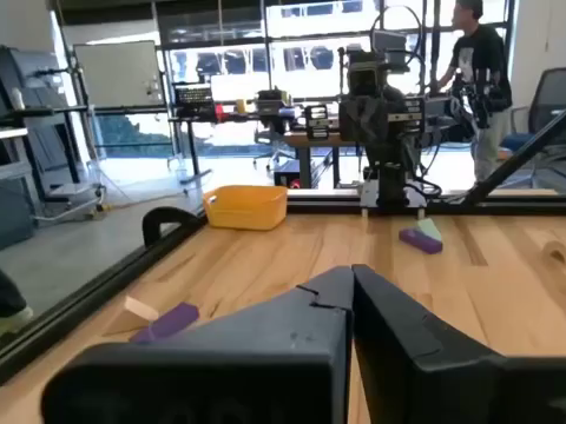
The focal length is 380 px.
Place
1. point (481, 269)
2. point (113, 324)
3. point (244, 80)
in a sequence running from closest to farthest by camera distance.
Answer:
1. point (113, 324)
2. point (481, 269)
3. point (244, 80)

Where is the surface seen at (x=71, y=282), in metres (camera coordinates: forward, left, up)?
(2.510, 1.335, -0.445)

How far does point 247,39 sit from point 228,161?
1.449 metres

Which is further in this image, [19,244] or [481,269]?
[19,244]

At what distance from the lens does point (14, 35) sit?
401.7cm

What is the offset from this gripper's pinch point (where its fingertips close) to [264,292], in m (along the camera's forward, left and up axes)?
(0.387, 0.041, -0.084)

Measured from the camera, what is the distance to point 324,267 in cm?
54.7

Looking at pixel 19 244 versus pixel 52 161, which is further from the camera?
pixel 52 161

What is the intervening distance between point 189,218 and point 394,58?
476 millimetres

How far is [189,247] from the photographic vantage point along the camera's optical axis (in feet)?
2.147

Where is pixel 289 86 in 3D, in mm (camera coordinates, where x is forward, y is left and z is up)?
(4310, -79, 1409)

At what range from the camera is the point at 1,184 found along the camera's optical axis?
309.6cm

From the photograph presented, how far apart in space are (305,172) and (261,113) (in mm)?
2292

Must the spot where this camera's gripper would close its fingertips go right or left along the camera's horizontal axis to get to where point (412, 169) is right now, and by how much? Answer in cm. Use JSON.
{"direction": "right", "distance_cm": 22.6}

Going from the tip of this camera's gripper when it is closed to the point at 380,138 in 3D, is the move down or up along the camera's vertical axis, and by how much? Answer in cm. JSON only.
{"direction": "up", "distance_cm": 13.0}

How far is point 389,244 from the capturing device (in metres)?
0.606

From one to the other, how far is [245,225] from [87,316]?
30.7cm

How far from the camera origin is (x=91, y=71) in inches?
170.94

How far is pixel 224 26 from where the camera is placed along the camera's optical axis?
4.246 metres

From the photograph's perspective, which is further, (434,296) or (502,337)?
(434,296)

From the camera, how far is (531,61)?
3766 millimetres

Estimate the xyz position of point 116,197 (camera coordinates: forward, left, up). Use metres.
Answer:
(4.156, 1.746, 0.154)

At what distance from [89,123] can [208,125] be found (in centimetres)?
135.0

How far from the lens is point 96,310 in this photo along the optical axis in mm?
483

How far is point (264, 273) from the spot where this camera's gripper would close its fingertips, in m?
0.442

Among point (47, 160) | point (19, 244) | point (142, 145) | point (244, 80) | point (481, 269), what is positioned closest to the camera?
point (481, 269)

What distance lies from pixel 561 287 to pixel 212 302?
1.412ft
